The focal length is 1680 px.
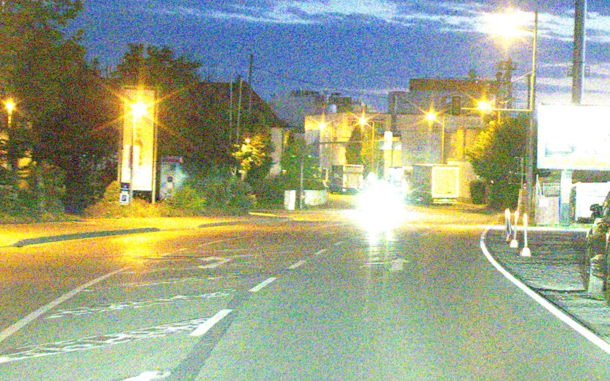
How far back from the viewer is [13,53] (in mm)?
42588

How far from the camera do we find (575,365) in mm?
13964

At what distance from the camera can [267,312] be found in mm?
18701

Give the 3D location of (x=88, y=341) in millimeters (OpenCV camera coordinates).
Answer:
(-1949, 1361, 15255)

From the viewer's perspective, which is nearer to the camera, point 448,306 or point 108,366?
point 108,366

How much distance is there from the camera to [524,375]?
13.2 meters

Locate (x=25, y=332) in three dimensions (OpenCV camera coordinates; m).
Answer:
(-2.64, 1.33, 15.99)

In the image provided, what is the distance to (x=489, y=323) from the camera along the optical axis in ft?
59.5

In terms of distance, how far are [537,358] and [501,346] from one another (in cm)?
98

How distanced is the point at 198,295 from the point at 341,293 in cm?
214

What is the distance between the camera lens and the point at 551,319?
727 inches

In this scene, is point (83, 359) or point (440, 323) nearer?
point (83, 359)

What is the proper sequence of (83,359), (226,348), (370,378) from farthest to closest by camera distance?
(226,348) > (83,359) > (370,378)

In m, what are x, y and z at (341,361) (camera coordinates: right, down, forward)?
(0.31, 1.42, 14.06)

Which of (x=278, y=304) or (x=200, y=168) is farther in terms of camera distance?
(x=200, y=168)

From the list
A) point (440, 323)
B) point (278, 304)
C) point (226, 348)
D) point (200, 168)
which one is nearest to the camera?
point (226, 348)

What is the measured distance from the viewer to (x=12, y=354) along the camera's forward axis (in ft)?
46.1

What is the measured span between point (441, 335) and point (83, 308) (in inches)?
181

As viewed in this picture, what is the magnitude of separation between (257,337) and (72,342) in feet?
5.98

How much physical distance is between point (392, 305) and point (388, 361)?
248 inches

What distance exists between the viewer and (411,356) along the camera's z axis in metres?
14.4

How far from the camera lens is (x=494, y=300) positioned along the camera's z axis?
21275mm

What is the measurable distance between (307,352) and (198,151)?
65225mm
